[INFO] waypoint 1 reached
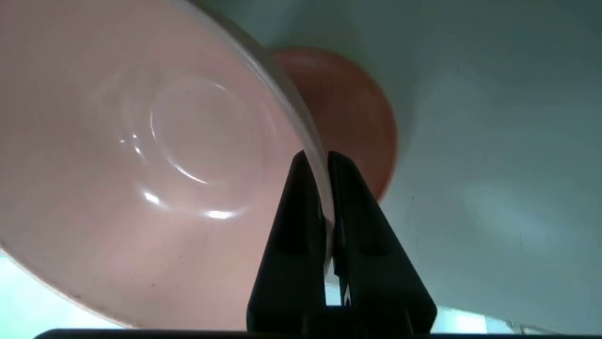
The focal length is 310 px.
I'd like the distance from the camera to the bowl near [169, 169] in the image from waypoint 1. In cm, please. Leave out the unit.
17.2
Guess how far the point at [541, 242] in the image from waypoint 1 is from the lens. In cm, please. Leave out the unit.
17.5
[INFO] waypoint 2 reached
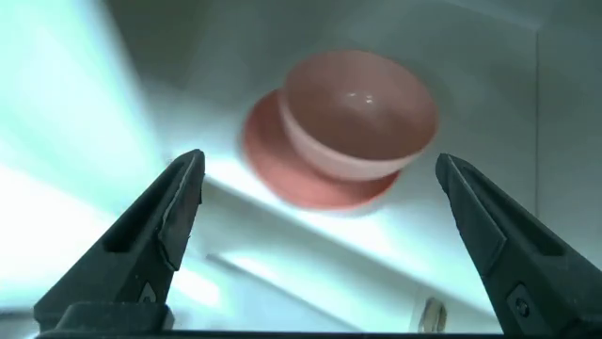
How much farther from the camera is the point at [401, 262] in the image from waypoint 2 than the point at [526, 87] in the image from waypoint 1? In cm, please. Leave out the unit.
6.3
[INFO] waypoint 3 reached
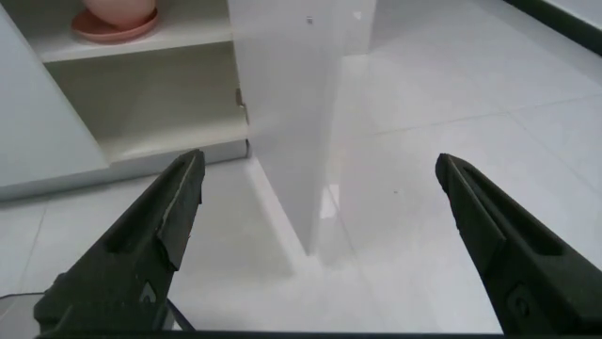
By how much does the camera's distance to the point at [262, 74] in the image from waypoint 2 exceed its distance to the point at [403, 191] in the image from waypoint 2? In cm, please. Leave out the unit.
8.9
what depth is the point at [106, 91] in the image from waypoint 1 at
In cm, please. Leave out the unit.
14.8
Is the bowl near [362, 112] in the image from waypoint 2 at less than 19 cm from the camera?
No.
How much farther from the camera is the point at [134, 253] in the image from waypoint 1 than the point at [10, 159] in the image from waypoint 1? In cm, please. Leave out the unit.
3.0
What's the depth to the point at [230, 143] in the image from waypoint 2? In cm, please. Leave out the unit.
33.4
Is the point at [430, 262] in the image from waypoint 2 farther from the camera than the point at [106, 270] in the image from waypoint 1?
Yes.
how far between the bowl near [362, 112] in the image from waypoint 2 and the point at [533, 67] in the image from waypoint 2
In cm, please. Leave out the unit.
34.7
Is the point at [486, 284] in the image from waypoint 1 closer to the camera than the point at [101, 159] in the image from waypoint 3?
Yes.
